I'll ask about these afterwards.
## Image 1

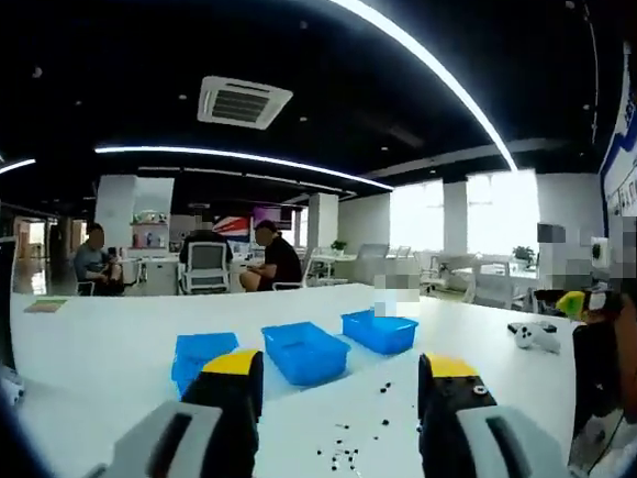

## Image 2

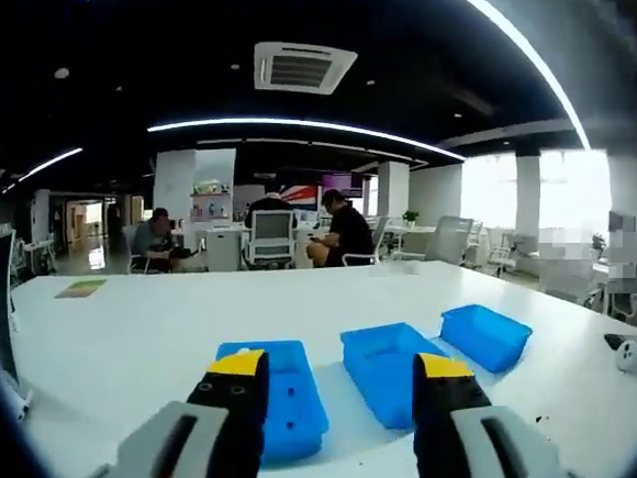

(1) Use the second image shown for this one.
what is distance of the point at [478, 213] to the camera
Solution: 4.17 m
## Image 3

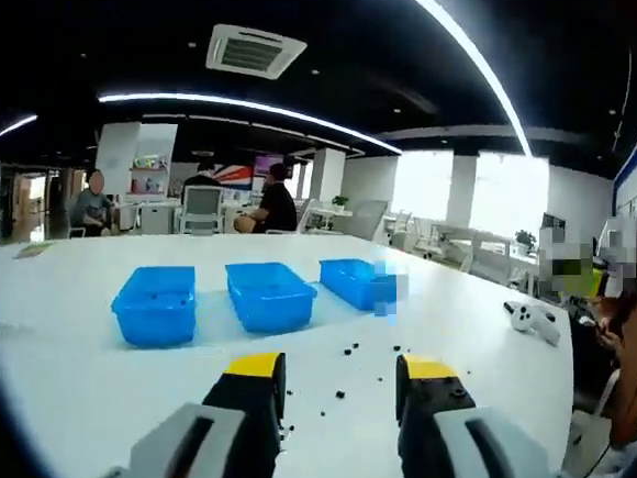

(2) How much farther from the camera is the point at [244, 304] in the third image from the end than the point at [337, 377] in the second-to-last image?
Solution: 0.54 m
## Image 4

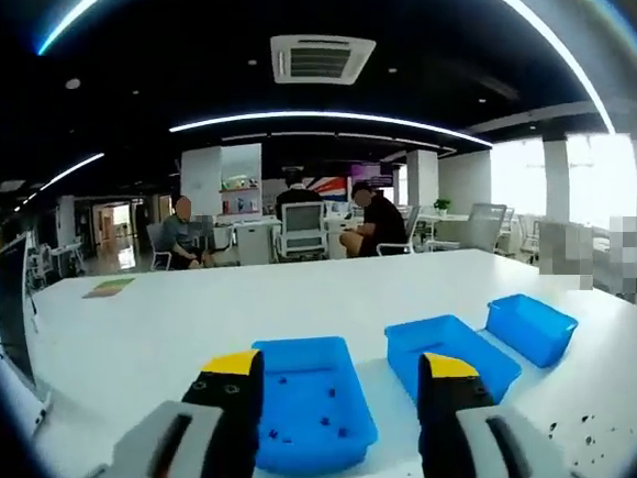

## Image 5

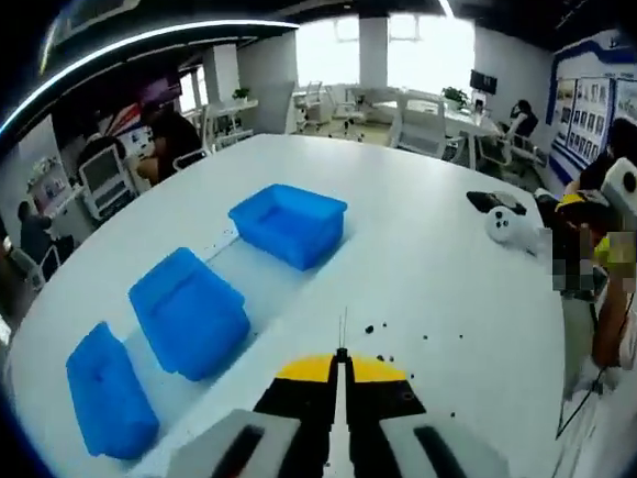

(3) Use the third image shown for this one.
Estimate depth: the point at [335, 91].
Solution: 2.97 m
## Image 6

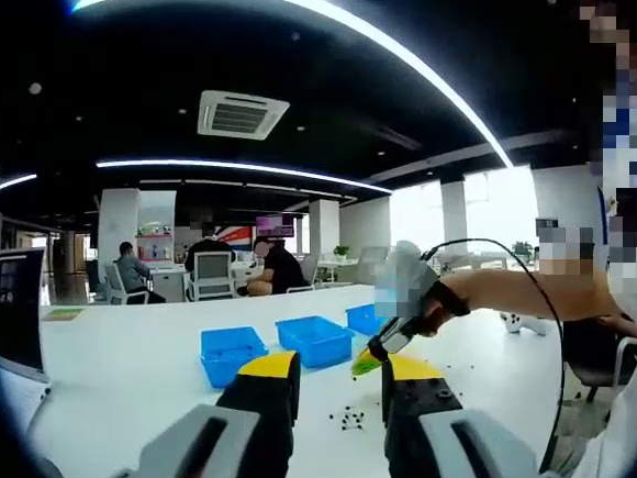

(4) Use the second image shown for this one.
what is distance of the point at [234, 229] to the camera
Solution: 3.03 m
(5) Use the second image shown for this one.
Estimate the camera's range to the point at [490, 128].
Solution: 2.91 m
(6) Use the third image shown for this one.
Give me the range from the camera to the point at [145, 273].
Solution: 0.34 m
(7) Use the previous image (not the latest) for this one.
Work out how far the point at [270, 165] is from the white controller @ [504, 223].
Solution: 0.63 m
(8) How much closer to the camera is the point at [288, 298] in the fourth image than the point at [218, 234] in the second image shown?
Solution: 2.23 m
